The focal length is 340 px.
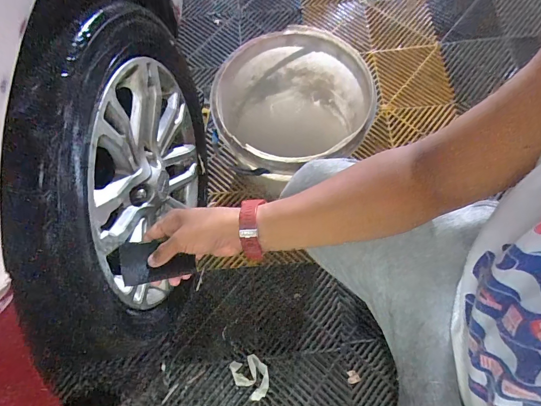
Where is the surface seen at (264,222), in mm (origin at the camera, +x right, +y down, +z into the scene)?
(-7, 23, 417)

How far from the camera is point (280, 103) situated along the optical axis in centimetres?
85.8

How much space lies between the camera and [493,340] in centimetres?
35.1

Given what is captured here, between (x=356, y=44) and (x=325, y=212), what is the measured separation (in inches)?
32.02

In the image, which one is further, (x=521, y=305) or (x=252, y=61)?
(x=252, y=61)

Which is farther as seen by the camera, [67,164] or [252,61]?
[252,61]

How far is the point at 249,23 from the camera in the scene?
1110mm

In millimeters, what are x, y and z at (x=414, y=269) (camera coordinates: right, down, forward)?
(194, 90, 458)

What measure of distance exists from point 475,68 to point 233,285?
908 millimetres

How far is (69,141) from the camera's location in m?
0.36

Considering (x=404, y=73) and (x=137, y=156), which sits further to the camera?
(x=404, y=73)

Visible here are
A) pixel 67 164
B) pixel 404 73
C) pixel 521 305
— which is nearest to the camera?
pixel 521 305

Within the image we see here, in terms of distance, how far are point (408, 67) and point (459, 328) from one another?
2.632 feet

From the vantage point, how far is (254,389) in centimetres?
72.9

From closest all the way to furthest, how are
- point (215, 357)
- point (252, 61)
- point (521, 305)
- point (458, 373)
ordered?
point (521, 305), point (458, 373), point (252, 61), point (215, 357)

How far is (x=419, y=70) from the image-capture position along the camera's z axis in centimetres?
97.4

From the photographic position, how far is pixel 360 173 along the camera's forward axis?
0.41 meters

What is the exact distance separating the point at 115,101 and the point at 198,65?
24.54 inches

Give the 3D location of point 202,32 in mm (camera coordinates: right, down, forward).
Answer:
(-204, -508, 1034)

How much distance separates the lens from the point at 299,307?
80.3cm

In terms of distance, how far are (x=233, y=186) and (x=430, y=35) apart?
73.6 cm

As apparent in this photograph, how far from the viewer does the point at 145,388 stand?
748 millimetres

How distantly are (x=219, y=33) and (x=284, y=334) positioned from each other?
89.0 centimetres
